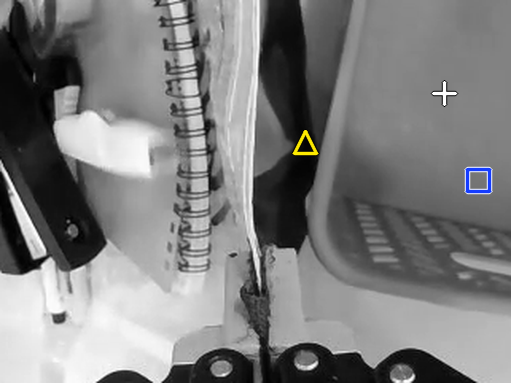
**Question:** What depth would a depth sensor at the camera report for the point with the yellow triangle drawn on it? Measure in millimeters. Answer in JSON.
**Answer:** {"answer_mm": 325}

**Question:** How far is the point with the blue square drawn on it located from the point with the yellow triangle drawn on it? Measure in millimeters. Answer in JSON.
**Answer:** {"answer_mm": 123}

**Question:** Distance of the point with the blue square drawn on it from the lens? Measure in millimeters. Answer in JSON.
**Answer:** {"answer_mm": 356}

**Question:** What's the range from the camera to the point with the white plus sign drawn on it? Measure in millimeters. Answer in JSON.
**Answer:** {"answer_mm": 347}

